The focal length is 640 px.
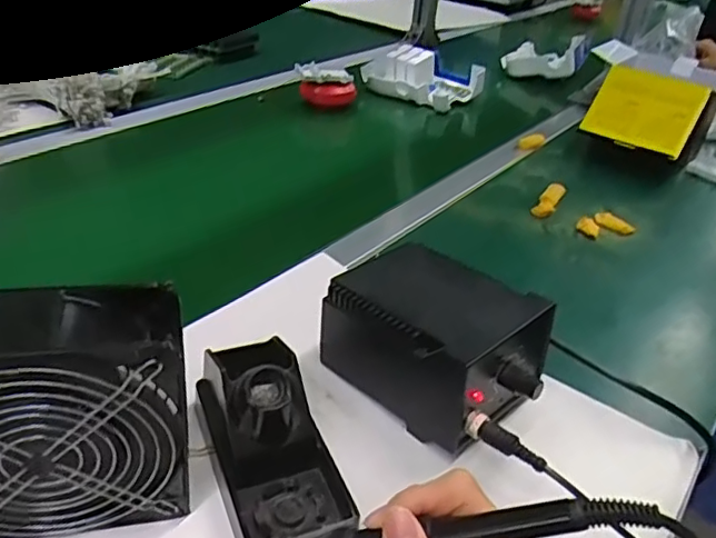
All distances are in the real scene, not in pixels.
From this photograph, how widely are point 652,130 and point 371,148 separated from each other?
46.3 centimetres

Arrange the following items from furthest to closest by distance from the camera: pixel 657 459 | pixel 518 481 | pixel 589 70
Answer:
pixel 589 70 > pixel 657 459 > pixel 518 481

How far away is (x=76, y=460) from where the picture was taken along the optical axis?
34.1 centimetres

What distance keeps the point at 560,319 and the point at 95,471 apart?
487mm

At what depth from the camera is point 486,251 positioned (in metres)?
0.737

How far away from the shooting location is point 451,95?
3.583 feet

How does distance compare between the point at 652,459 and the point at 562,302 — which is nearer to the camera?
the point at 652,459

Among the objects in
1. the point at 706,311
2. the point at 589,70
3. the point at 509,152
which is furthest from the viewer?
the point at 589,70

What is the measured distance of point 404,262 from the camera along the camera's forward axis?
0.510m

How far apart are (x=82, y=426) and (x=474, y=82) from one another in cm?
91.9

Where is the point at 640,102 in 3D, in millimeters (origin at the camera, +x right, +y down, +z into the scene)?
(395, -232, 890)

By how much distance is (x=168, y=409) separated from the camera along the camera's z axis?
13.48 inches

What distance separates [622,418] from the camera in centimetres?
50.9

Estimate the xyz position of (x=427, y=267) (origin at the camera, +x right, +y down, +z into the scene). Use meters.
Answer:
(0.056, -0.001, 0.510)

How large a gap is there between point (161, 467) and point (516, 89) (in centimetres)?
109.3

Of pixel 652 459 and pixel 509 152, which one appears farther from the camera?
pixel 509 152

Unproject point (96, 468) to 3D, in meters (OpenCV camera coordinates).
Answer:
(-0.142, 0.108, 0.346)

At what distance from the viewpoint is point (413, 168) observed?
3.695 ft

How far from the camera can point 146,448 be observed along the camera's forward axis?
13.70 inches

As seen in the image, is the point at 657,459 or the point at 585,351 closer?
the point at 657,459

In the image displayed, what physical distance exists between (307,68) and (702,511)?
3.387 ft

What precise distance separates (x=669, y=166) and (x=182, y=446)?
2.565 feet

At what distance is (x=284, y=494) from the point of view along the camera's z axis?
0.411 meters
